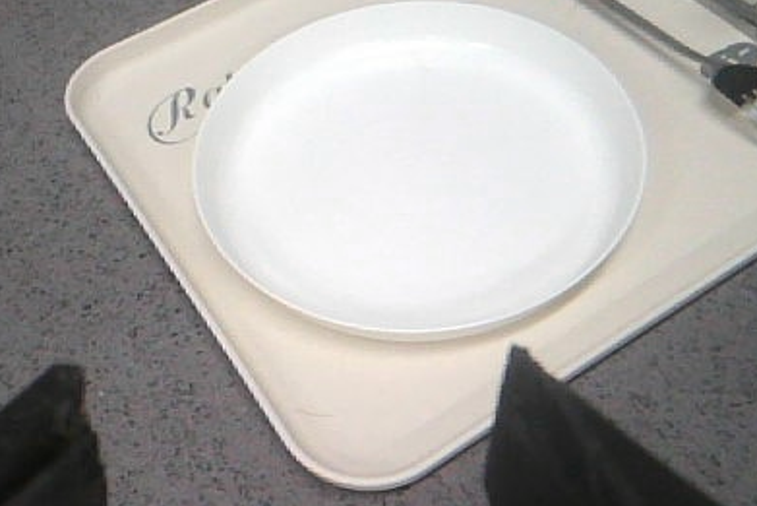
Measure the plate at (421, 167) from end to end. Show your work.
True span ≈ 18.2 cm
Edges: (194, 170), (643, 170)
Apparent span = 643 − 194 = 449 px
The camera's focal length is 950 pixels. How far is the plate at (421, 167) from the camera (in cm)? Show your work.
Depth = focal length × true span / apparent span = 950 × 18.2 / 449 = 38.5 cm
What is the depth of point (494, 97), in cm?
42.7
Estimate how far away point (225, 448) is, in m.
0.337
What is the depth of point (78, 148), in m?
0.445
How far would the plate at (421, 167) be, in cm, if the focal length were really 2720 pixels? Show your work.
Depth = focal length × true span / apparent span = 2720 × 18.2 / 449 = 110.3 cm
